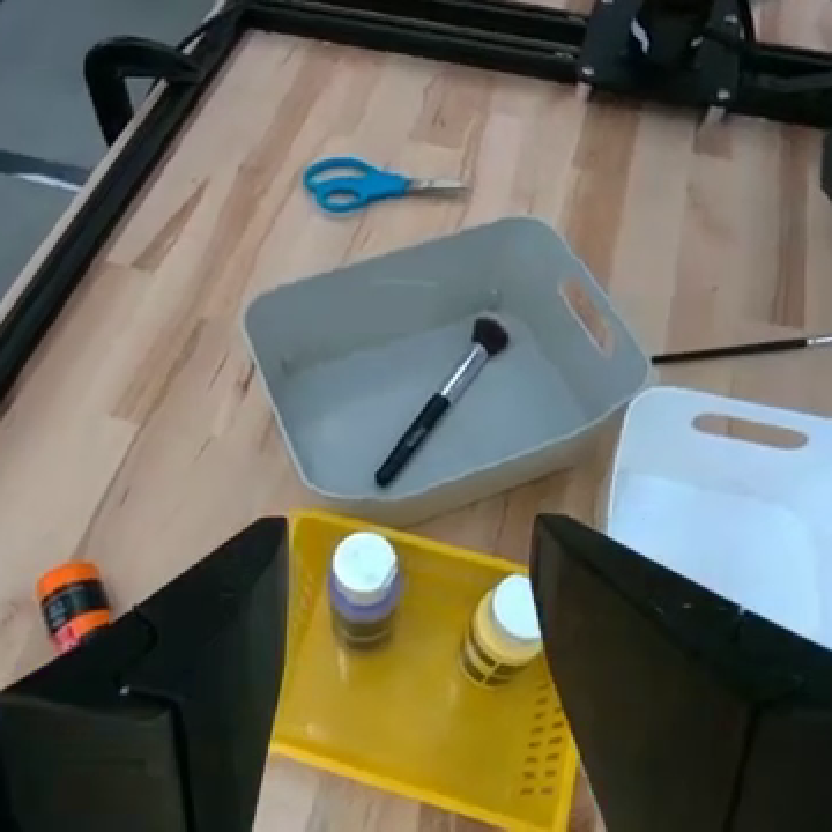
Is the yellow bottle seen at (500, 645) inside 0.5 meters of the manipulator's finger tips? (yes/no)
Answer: yes
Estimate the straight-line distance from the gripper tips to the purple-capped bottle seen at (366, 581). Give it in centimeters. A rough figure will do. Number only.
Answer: 21
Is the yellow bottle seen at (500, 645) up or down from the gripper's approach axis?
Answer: down
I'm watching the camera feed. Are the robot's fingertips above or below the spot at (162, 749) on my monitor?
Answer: above
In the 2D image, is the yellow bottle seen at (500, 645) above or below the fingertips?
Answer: below
